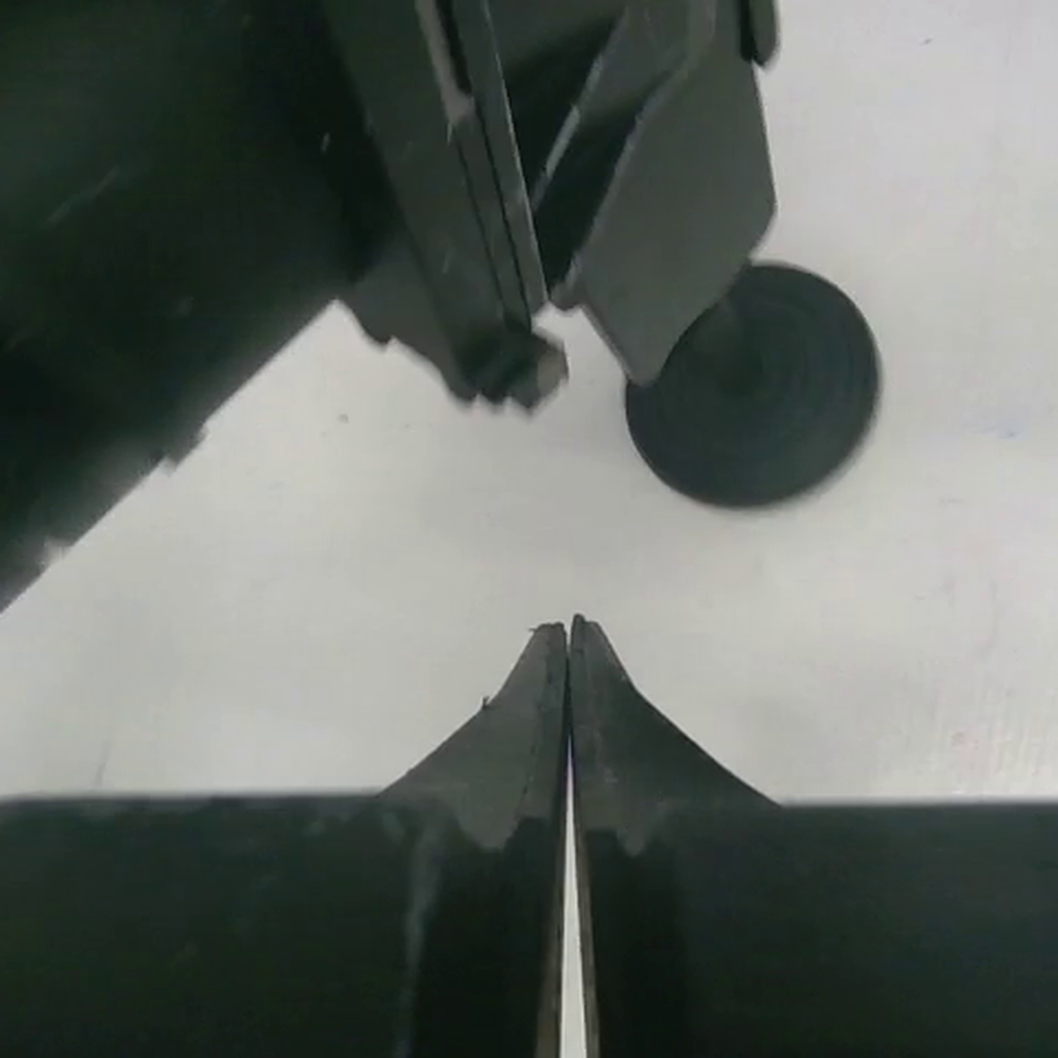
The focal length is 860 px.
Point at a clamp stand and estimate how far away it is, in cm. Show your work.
Position in the image: (761, 402)
Endpoints: (672, 489), (854, 306)
Size in the image = √((854 - 672)² + (489 - 306)²) = 258 px
Actual size ≈ 11.4 cm
Depth = focal length · actual size / size in the image = 860 · 11.4 / 258 = 38.0 cm
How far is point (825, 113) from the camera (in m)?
0.42
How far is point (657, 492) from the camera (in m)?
0.39
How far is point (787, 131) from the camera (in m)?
0.42
